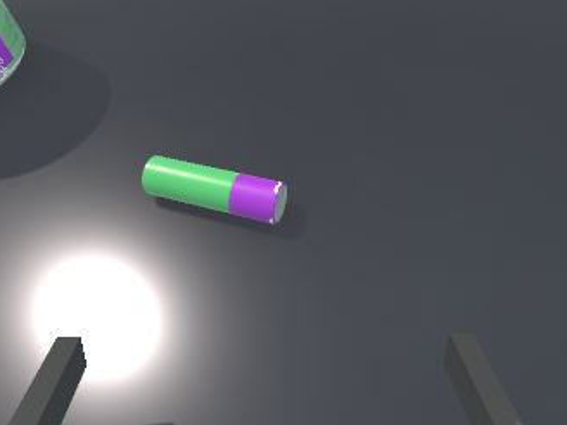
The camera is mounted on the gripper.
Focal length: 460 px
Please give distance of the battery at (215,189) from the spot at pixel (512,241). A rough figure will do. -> 10 cm
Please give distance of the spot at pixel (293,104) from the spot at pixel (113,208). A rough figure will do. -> 8 cm
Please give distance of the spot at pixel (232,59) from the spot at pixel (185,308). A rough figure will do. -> 12 cm
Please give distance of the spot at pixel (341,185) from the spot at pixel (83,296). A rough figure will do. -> 9 cm
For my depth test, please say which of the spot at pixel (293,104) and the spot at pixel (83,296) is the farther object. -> The spot at pixel (293,104)
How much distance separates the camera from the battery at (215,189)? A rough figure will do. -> 15 cm
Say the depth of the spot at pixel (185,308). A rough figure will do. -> 14 cm
